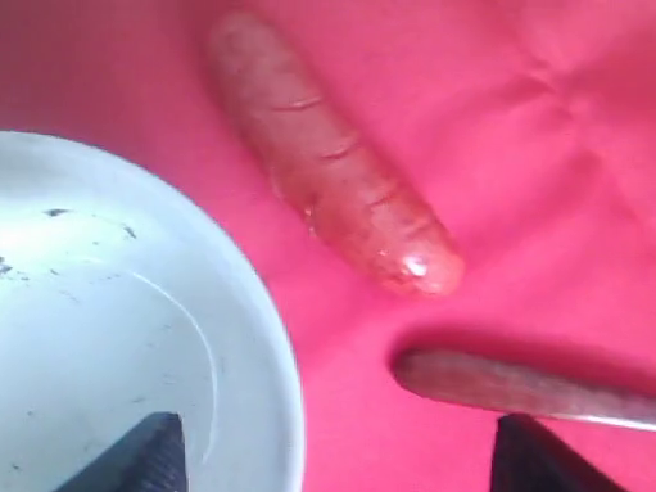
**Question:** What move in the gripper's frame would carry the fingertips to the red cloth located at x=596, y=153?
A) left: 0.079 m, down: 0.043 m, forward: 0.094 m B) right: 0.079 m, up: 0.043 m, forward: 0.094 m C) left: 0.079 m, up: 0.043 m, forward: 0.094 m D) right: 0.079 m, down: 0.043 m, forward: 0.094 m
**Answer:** B)

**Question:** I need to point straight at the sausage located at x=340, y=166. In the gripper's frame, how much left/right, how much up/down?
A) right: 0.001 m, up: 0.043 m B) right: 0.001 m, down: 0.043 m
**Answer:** A)

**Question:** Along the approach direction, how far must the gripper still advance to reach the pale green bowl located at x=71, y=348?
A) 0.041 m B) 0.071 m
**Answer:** B)

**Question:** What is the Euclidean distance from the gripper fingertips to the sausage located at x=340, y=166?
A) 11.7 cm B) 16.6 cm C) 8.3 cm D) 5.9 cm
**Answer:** C)

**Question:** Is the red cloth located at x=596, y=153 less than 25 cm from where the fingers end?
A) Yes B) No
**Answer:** A)

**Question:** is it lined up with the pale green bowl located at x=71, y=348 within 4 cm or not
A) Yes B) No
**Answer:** B)

